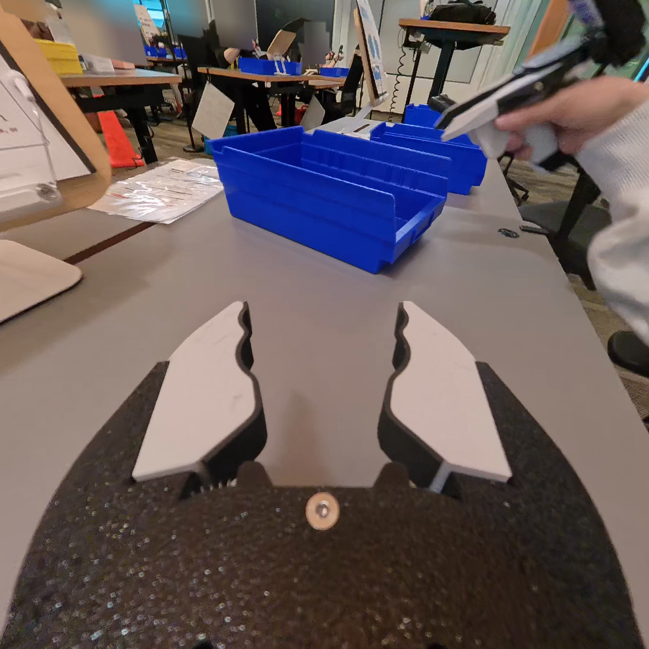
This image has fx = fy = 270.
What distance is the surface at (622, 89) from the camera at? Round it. 0.26 m
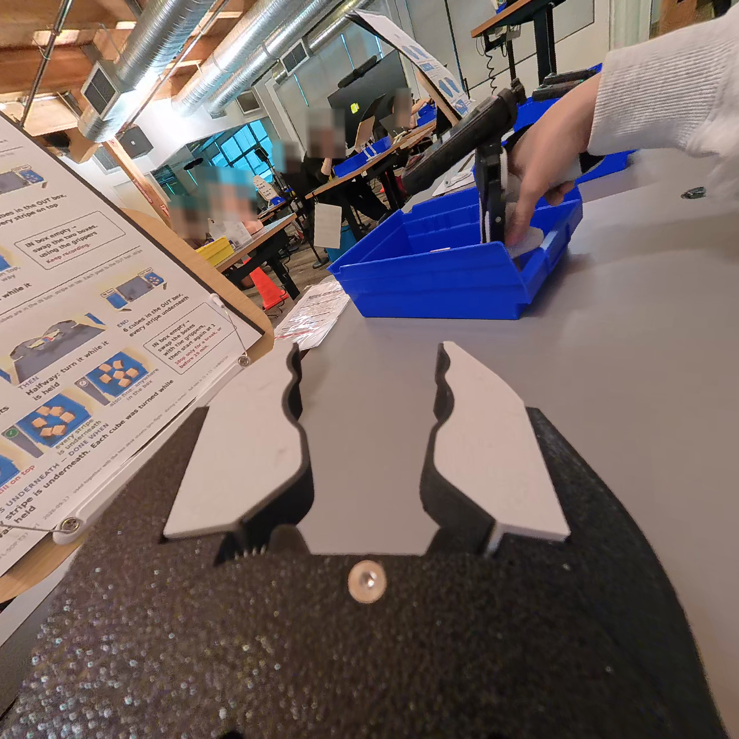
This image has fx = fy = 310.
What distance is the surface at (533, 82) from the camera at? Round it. 4.94 m
